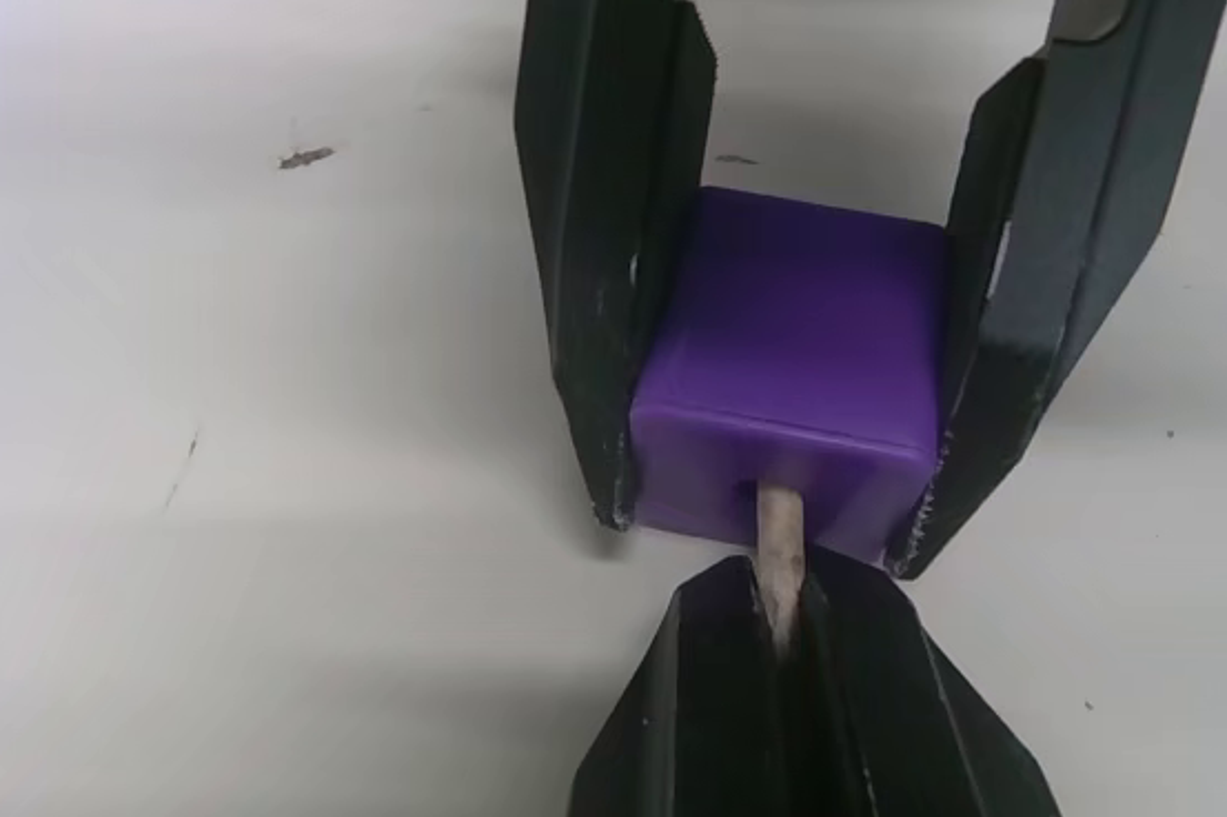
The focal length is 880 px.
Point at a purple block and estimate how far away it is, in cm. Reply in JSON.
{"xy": [791, 369], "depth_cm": 8.3}
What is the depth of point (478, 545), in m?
0.10
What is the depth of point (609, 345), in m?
0.08
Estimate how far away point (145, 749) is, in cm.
9.1
